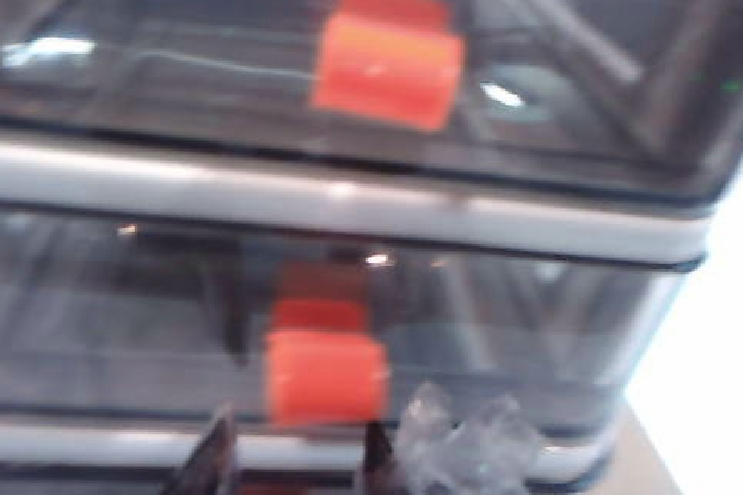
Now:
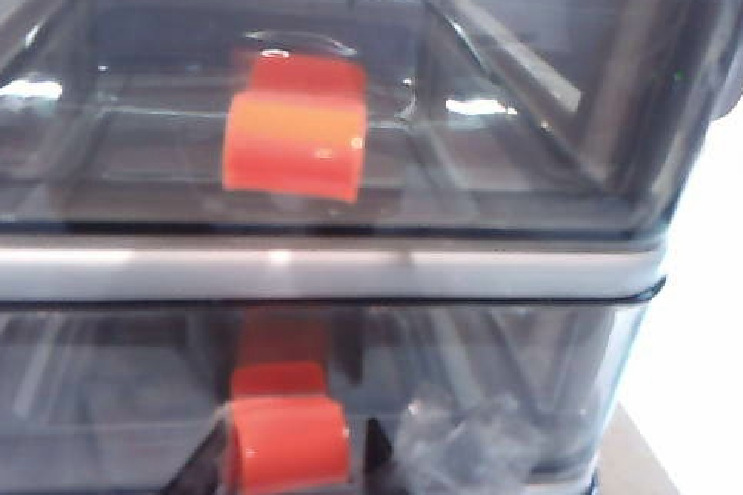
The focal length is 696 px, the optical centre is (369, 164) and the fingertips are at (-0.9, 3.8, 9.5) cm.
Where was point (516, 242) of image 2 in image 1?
[574, 197]
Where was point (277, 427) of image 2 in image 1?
[313, 360]
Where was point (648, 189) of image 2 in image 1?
[704, 161]
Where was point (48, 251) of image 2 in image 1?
[115, 159]
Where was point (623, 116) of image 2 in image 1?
[690, 80]
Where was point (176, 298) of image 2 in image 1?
[231, 221]
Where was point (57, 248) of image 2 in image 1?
[124, 156]
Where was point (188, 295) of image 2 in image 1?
[245, 218]
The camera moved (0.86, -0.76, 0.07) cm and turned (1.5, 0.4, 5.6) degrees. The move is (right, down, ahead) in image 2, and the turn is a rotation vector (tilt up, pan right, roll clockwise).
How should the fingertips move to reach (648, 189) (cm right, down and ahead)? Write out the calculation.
Match in image 1: (704, 161)
Lens distortion: small
Corrected for the turn = (704, 161) rotated by (-1.5, -0.4, -5.6) degrees = (697, 147)
Disparity in x = 697 - 648 = 49 px
Pixels from centre = 697 - 369 = 328 px
Depth = (focal length * move right - pixels from centre * move ahead) / disparity = (696 * 0.86 - 328 * 0.07) / 49 = (598.56 - 22.96) / 49 = 575.6 / 49 = 11.7 cm
Right of the camera = (x - centre x) * depth / focal length = (648 - 369) * 11.7 / 696 = 4.7 cm
Down from the camera = (y - centre y) * depth / focal length = (189 - 164) * 11.7 / 696 = 0.4 cm
Offset = (right, down, depth) - fingertips = (4.7, 0.4, 11.7) - (-0.9, 3.8, 9.5) = (5.6, -3.4, 2.2) cm
Is that point where the fingertips would close? no
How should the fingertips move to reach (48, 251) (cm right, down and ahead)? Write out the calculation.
Match in image 1: (115, 159)
Lens distortion: small
Corrected for the turn = (115, 159) rotated by (-1.5, -0.4, -5.6) degrees = (111, 202)
Disparity in x = 111 - 48 = 63 px
Pixels from centre = 111 - 369 = -258 px
Depth = (focal length * move right - pixels from centre * move ahead) / disparity = (696 * 0.86 - (-258) * 0.07) / 63 = (598.56 - (-18.06)) / 63 = 616.62 / 63 = 9.8 cm
Right of the camera = (x - centre x) * depth / focal length = (48 - 369) * 9.8 / 696 = -4.5 cm
Down from the camera = (y - centre y) * depth / focal length = (251 - 164) * 9.8 / 696 = 1.2 cm
Offset = (right, down, depth) - fingertips = (-4.5, 1.2, 9.8) - (-0.9, 3.8, 9.5) = (-3.6, -2.6, 0.3) cm
Is that point where the fingertips would close? no
